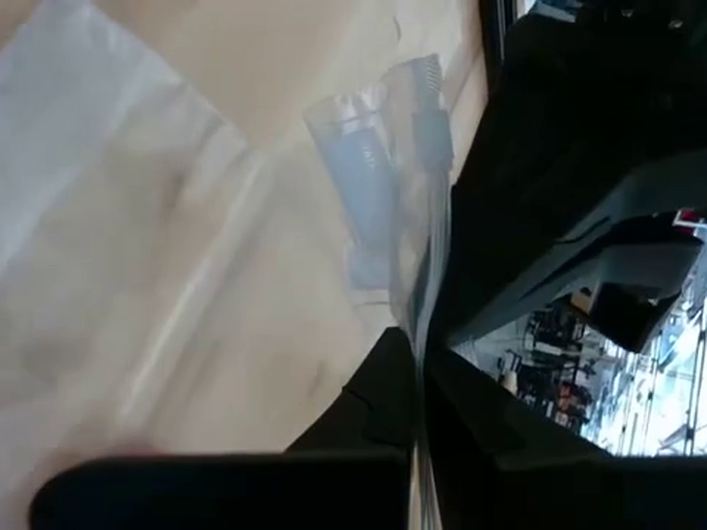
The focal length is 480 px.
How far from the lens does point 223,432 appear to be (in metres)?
0.268

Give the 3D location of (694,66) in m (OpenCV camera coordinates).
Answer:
(0.072, -0.042, 0.097)

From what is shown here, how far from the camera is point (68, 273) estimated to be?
6.70 inches

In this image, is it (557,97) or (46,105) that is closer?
(557,97)

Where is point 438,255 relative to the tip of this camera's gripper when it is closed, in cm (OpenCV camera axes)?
(0.6, -2.1, 0.0)

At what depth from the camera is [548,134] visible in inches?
4.40

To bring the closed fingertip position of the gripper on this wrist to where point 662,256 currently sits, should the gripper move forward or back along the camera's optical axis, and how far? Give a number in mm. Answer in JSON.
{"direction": "forward", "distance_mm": 19}

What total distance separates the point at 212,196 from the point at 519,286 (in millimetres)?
163

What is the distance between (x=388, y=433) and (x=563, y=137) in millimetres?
84

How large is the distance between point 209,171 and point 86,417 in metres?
0.114

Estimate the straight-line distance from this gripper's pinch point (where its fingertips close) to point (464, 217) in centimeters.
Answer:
3.3

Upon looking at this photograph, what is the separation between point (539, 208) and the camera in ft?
0.345

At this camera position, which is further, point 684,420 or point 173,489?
point 684,420

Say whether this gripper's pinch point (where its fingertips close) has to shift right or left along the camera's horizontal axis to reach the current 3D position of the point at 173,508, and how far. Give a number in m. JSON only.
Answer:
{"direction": "left", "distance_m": 0.027}

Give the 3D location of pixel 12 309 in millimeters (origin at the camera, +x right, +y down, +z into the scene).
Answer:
(-111, 15, 156)

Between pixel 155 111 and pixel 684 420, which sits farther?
pixel 684 420

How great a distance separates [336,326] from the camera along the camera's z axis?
367 mm

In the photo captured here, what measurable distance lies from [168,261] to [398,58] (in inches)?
9.79

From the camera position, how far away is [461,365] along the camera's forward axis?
0.084 m

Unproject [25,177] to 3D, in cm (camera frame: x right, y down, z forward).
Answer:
(-10.3, -2.8, 15.1)

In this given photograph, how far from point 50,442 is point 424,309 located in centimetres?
15.7

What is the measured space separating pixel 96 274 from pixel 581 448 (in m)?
0.175

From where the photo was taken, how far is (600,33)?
0.363 feet

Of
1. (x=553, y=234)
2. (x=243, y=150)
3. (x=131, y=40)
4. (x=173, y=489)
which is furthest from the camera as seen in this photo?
(x=243, y=150)

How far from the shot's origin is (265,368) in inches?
11.52

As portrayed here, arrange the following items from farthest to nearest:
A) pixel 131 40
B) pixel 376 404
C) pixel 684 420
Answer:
1. pixel 684 420
2. pixel 131 40
3. pixel 376 404

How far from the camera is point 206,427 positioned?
0.255m
